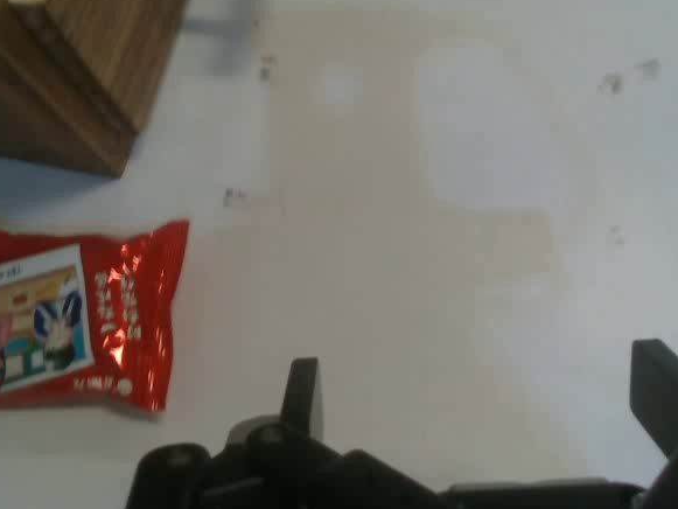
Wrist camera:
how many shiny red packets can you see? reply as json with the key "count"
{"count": 1}

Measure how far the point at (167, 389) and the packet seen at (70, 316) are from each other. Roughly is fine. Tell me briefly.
53 millimetres or so.

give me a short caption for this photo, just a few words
red packet and brown wooden object on a stained white surface

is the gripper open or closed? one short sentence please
the gripper is open.

